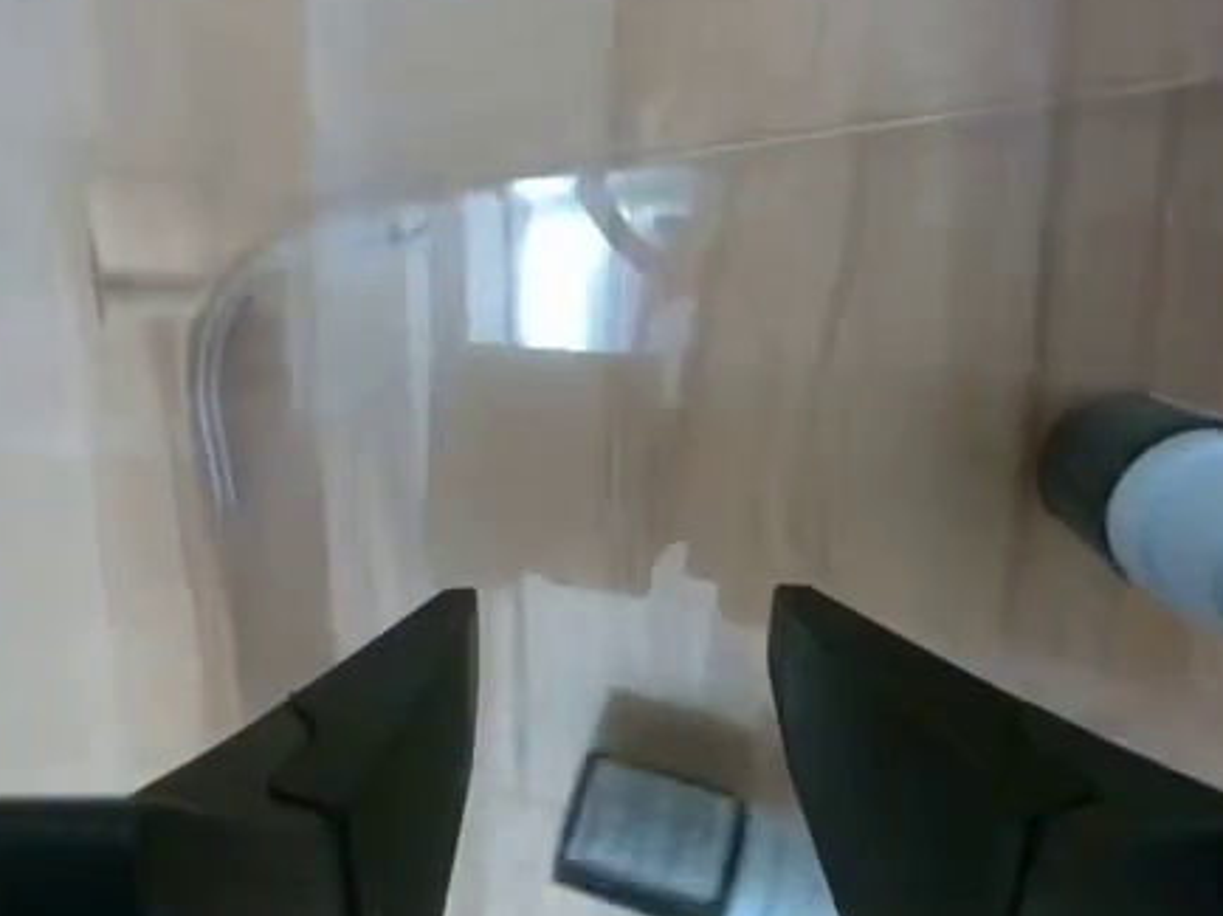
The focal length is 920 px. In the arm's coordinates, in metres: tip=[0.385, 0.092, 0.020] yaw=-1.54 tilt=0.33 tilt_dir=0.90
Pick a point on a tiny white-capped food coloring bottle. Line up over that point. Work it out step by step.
Tiny white-capped food coloring bottle: at (652, 838)
Spot straight below the gripper: (661, 583)
Gap right in the image ~ 0.001 m
Gap up in the image ~ -0.037 m
Image right, in the arm's axes = (cos(yaw), sin(yaw)) = (cos(-1.54), sin(-1.54)) = (0.031, -1.000)
Image up, in the arm's axes = (-sin(yaw), cos(yaw)) = (1.000, 0.031)
Move = gap right * image right + gap up * image up = 0.001 * (0.031, -1.000) + (-0.037) * (1.000, 0.031) = (-0.037, -0.002) m
New position = tip + move = (0.385, 0.092) + (-0.037, -0.002) = (0.348, 0.090) m
Length of the move = sqrt((-0.037)**2 + (-0.002)**2) = 0.037 m
Lined up before the move (within 0.02 m)? 0.037 >= 0.02, so no
